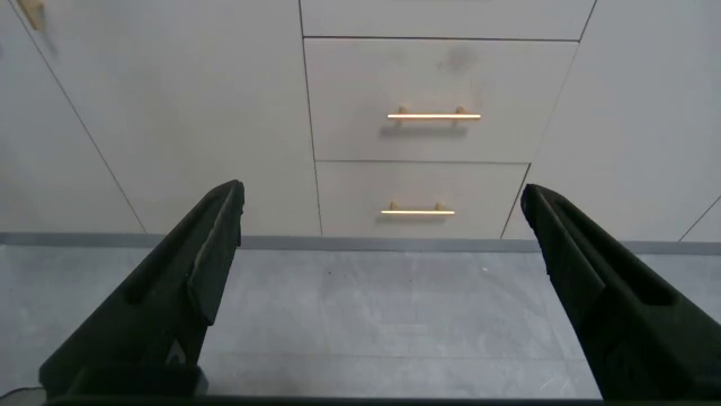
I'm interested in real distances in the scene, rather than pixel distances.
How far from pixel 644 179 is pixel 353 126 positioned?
611mm

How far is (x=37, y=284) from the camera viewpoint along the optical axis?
84.5cm

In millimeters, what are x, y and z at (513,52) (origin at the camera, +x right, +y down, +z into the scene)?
(237, -229, 562)

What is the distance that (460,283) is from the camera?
2.759 feet

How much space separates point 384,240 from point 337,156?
299 millimetres

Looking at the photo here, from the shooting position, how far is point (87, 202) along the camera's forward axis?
31.63 inches

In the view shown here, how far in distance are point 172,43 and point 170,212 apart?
1.329 feet

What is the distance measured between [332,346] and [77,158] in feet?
2.043

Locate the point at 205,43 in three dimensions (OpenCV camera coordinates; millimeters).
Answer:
(-229, -238, 552)

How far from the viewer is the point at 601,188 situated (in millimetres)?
769

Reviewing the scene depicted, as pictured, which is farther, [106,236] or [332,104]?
[106,236]

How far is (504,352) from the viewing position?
73.0cm

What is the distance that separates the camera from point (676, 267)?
88.2 centimetres

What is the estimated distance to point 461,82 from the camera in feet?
1.961

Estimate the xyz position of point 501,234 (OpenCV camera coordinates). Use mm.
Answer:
(345, 77, 885)

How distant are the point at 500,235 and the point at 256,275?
23.19 inches

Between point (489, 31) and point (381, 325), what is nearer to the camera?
point (489, 31)

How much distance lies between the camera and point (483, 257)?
0.892m

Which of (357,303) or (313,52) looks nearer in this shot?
(313,52)

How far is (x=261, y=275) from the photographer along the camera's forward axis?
858 millimetres

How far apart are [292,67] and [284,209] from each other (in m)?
0.333
